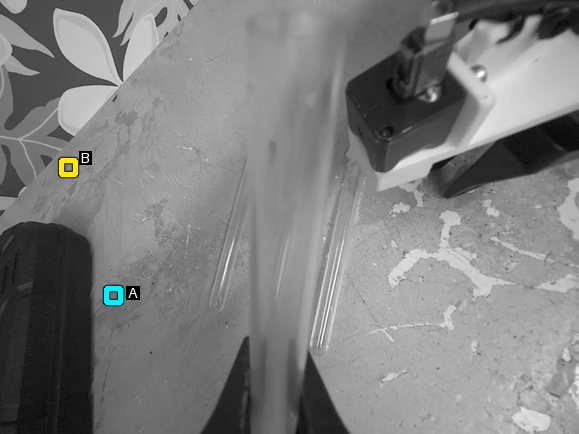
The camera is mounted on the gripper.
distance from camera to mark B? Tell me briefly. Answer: Maybe 35.1 cm.
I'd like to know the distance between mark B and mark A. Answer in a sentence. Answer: They're about 23.3 cm apart.
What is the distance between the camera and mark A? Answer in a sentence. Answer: It's roughly 25.3 cm from the lens.
